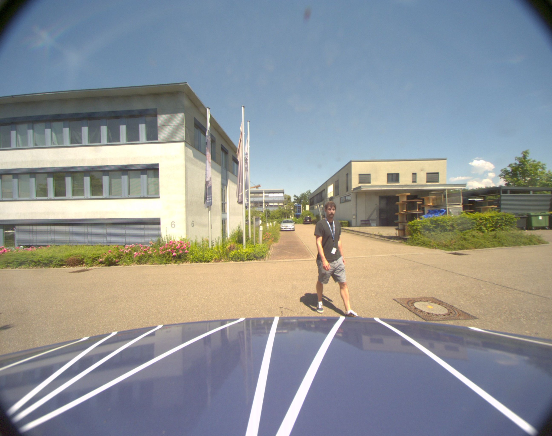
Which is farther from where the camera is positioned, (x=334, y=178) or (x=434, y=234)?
(x=334, y=178)

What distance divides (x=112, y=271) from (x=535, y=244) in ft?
57.6

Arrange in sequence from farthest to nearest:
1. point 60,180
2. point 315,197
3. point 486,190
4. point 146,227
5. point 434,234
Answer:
point 315,197, point 486,190, point 60,180, point 146,227, point 434,234

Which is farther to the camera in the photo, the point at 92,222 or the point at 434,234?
the point at 92,222

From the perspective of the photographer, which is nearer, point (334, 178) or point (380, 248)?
point (380, 248)

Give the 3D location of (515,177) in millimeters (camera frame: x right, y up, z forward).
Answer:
(27202, 4870, 22120)

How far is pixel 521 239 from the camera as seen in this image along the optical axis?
893cm

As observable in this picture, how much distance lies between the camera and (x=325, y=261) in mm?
3040

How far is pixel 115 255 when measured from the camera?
26.2 feet

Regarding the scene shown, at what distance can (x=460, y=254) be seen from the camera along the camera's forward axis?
7.69 metres

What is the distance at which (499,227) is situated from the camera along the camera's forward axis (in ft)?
32.4

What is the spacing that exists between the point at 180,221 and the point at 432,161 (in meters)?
31.2

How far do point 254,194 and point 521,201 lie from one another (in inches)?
2285

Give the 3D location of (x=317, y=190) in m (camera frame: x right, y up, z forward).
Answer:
(11.43, 8.46, 54.95)

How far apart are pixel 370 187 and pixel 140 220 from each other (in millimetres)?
23073

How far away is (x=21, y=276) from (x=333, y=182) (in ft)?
120

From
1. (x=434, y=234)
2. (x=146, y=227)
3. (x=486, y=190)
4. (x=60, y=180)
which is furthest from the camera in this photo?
(x=486, y=190)

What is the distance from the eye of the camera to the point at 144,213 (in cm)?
1151

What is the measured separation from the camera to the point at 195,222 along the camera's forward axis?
12.5 m

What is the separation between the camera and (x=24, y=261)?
26.2 feet

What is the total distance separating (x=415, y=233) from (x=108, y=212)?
57.4 ft

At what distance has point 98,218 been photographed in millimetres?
11780

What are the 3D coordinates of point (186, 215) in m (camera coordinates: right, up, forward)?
(-5.35, 0.28, 11.50)
